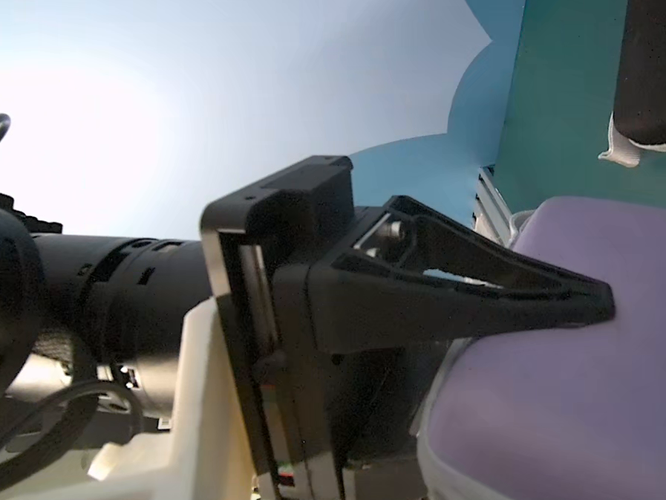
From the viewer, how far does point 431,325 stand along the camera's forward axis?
12.2 centimetres

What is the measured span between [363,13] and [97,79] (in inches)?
12.81

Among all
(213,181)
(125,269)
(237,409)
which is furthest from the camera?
(213,181)

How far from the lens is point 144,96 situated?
709 mm

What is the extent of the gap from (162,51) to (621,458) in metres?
0.689

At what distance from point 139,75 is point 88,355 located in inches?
23.13

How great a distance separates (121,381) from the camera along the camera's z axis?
173 millimetres

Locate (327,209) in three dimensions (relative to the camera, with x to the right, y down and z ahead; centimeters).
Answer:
(0.0, -1.0, 14.0)

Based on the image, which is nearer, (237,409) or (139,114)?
(237,409)

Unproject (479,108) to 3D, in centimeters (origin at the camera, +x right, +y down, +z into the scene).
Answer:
(20.7, -18.5, 67.9)

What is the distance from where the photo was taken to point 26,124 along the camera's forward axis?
0.735m

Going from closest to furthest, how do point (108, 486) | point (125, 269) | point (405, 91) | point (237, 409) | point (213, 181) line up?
point (108, 486), point (237, 409), point (125, 269), point (405, 91), point (213, 181)

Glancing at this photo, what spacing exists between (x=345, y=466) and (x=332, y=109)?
2.001ft

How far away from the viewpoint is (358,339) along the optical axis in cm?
12.5

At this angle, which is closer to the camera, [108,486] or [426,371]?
[108,486]

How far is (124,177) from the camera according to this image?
77.0cm

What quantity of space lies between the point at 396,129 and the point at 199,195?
0.952 ft

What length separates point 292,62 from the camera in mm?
672

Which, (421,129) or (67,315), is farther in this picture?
(421,129)

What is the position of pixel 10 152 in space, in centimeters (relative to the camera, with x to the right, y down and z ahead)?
(-38.3, -11.0, 76.2)

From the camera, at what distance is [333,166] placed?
15.7 centimetres

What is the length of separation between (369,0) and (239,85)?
0.627 ft

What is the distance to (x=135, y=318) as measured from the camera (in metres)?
0.168
